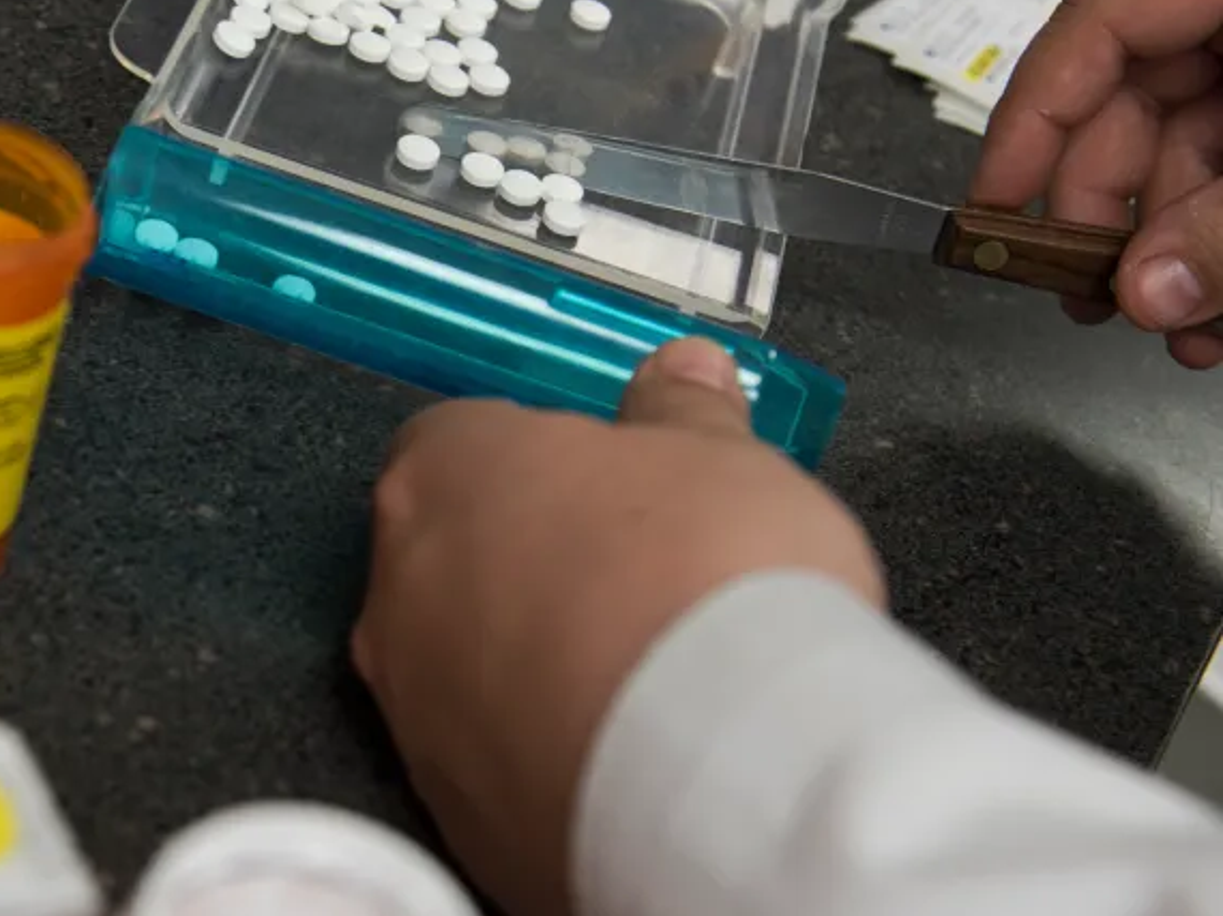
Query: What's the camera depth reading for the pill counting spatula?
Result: 24.5in, roughly.
